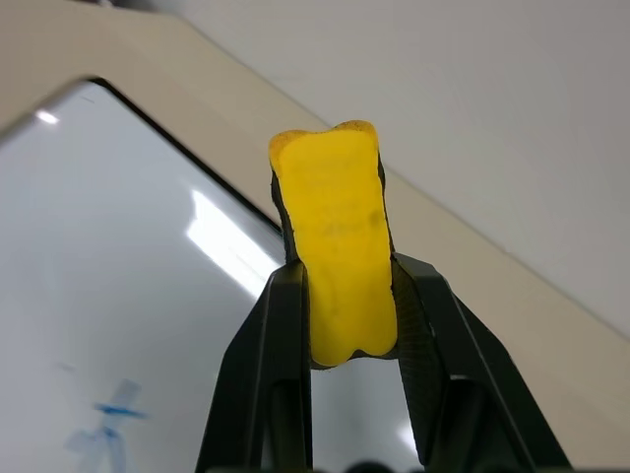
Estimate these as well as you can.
1. How far away does point 340,217 sit from the point where this was shot, in m? Round it. Reply in plain English.
Roughly 0.10 m.
2. Tell me how far into the scene point 303,138 sits, measured from the camera. Answer in m. Round it. Reply in plain English.
Close to 0.10 m.
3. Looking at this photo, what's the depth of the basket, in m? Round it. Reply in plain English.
I'd need a view that shows the basket, and this one doesn't.
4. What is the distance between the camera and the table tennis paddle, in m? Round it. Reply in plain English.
I can't see the table tennis paddle here.
5. Give a pixel on the eraser, and its distance along the optical axis in m.
335,266, 0.09 m
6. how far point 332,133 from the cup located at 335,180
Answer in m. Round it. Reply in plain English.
I don't see any cup in this image.
